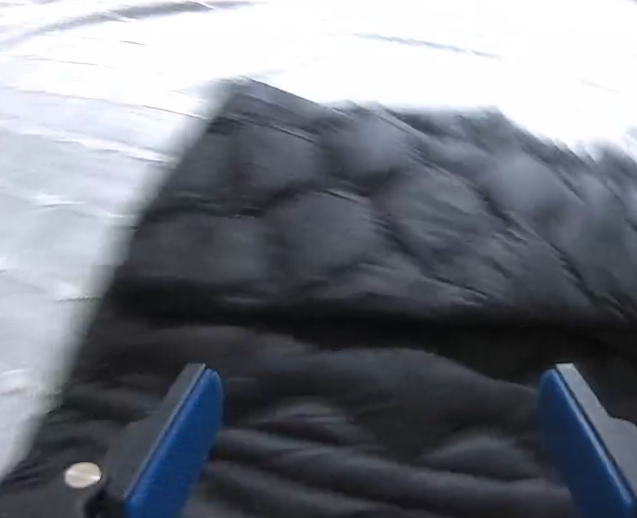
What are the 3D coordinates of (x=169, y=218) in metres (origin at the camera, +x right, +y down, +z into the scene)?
(-0.089, -0.024, 0.291)

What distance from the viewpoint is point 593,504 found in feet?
0.245

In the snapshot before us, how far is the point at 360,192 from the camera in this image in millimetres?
314

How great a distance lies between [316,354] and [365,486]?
0.231 ft

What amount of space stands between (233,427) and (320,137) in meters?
0.211

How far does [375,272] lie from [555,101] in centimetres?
41.2

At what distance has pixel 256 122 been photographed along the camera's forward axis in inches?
13.90

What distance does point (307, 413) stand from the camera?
227mm

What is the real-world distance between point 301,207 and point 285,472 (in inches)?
6.18

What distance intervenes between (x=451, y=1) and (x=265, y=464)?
0.787 meters

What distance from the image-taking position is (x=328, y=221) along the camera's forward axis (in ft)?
0.970

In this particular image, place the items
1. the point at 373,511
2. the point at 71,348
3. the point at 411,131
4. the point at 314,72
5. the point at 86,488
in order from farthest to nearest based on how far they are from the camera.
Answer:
the point at 314,72 → the point at 411,131 → the point at 71,348 → the point at 373,511 → the point at 86,488

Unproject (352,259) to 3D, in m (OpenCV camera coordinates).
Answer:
(0.019, 0.000, 0.277)

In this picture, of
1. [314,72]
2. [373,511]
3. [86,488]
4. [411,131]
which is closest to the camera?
[86,488]

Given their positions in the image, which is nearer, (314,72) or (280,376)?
(280,376)

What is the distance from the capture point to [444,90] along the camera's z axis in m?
0.511

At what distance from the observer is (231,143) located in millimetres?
337

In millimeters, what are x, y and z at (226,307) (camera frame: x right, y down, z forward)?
(-48, 25, 258)

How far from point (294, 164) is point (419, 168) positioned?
3.32 inches

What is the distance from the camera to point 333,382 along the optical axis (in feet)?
0.780

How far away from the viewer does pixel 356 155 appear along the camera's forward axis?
13.33 inches

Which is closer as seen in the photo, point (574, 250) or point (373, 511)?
point (373, 511)
